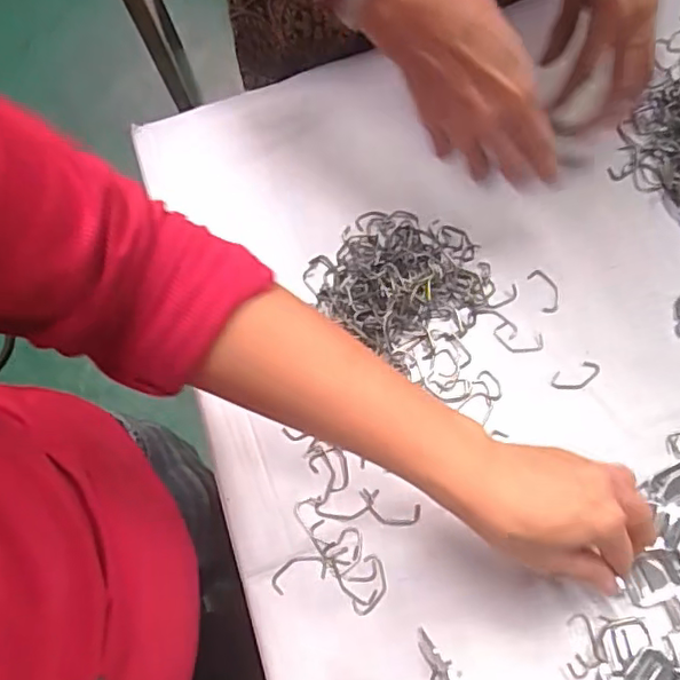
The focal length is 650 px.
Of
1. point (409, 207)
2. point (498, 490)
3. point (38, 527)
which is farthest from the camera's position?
point (409, 207)

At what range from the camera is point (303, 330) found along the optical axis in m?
0.315

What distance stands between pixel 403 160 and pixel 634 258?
7.74 inches

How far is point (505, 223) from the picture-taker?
1.653 ft

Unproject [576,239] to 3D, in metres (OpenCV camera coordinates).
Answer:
(0.186, -0.079, 0.501)

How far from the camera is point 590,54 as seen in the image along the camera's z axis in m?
0.457

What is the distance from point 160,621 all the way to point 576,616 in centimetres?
25.6

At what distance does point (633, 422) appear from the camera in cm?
44.7

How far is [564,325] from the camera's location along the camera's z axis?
0.477 metres

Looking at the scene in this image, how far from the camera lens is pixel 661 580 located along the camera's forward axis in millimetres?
408

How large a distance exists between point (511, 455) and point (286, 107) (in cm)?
37.3

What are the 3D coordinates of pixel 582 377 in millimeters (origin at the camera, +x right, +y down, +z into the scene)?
(176, 27, 462)

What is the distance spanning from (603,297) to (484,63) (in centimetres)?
21.2

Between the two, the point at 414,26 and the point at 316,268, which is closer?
the point at 414,26

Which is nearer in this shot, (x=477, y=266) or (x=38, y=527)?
(x=38, y=527)

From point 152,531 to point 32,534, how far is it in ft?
0.355

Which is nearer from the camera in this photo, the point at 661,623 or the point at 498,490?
the point at 498,490

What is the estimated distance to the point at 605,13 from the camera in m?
0.436

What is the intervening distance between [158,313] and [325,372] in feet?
0.264

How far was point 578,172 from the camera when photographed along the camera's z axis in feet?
1.714

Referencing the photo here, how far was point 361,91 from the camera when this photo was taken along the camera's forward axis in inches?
21.54

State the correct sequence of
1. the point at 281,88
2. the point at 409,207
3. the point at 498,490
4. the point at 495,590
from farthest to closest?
the point at 281,88 > the point at 409,207 > the point at 495,590 > the point at 498,490

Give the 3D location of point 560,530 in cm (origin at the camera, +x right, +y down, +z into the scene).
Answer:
(11.3, 9.7, 32.6)
